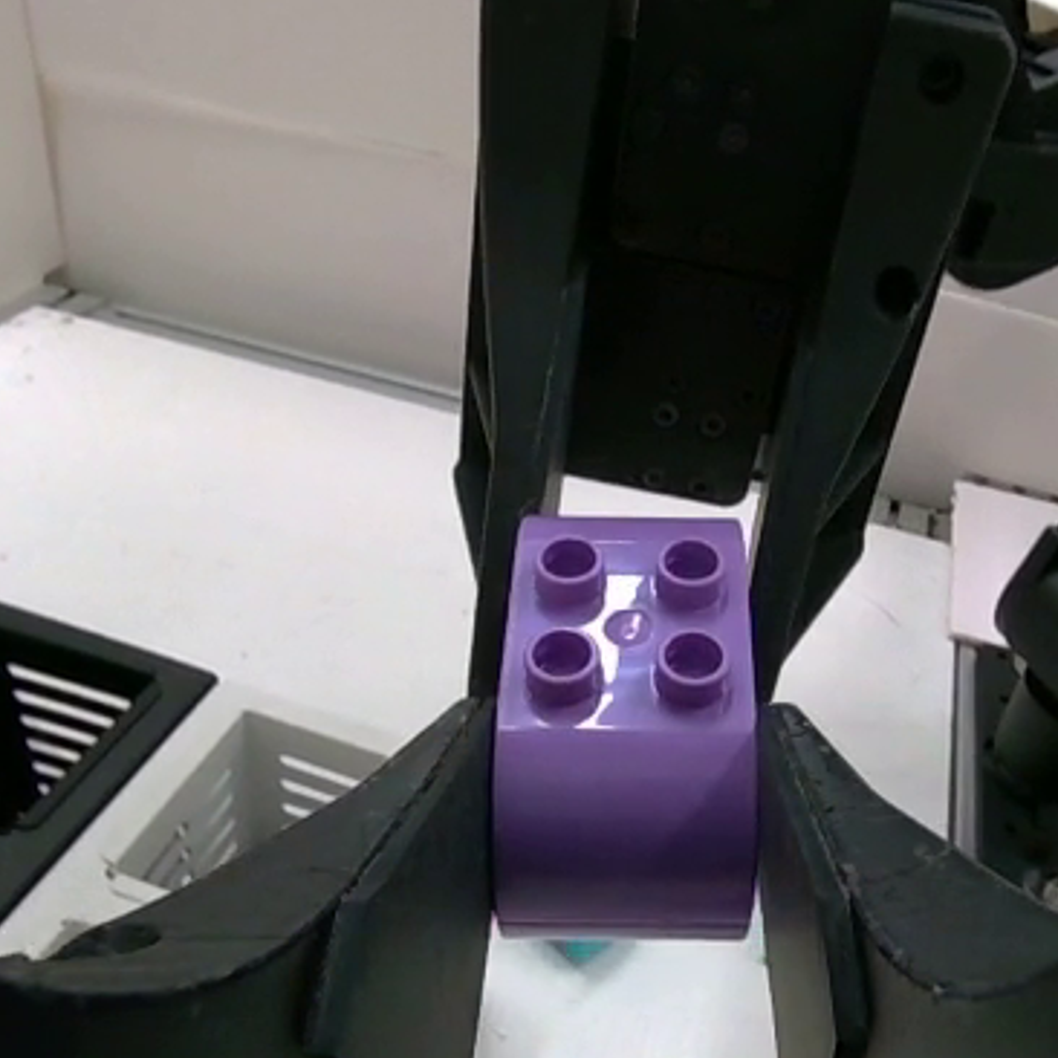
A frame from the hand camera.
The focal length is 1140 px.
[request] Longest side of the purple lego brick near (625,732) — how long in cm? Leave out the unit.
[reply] 5.5
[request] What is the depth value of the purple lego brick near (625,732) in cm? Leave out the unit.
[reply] 13.4
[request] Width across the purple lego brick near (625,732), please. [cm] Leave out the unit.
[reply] 3.1
